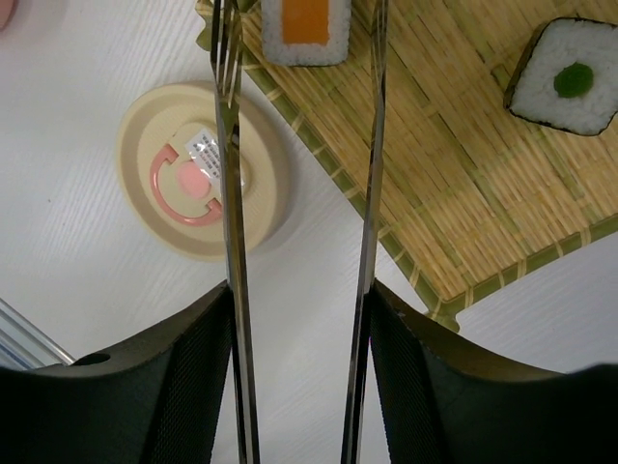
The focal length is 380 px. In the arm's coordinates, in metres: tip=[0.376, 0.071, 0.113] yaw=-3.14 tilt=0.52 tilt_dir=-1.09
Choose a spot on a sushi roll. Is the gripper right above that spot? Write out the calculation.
Sushi roll: pixel (563, 86)
Going straight down, the gripper lands at: (341, 207)
Error right in the image ≈ 0.097 m
Error up in the image ≈ 0.074 m
Image right, in the arm's axes = (cos(yaw), sin(yaw)) = (cos(-3.14), sin(-3.14)) = (-1.000, -0.002)
Image up, in the arm's axes = (-sin(yaw), cos(yaw)) = (0.002, -1.000)
Move = error right × image right + error up × image up = 0.097 × (-1.000, -0.002) + 0.074 × (0.002, -1.000) = (-0.097, -0.074) m
New position = tip + move = (0.376, 0.071) + (-0.097, -0.074) = (0.279, -0.003) m
Distance to move = √((-0.097)² + (-0.074)²) = 0.122 m
Lined up (within 0.02 m)? 0.122 ≥ 0.02, so no
